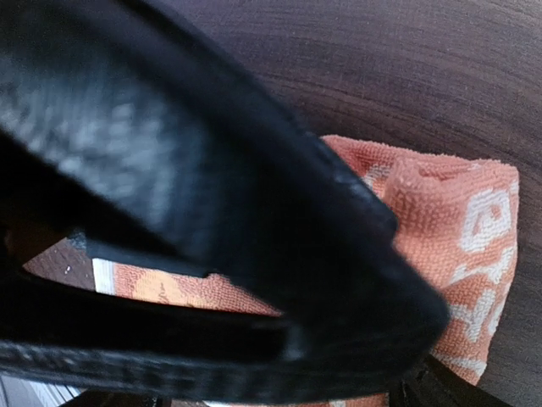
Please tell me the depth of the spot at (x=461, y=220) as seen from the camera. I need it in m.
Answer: 0.065
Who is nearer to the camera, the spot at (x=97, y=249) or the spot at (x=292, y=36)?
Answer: spot at (x=97, y=249)
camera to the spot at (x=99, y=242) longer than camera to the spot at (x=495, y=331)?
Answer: no
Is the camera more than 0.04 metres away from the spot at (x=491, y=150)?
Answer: yes
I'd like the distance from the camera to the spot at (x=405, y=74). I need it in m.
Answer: 0.106
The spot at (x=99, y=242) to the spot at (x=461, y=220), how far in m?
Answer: 0.093
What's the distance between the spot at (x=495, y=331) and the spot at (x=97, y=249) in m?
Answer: 0.139
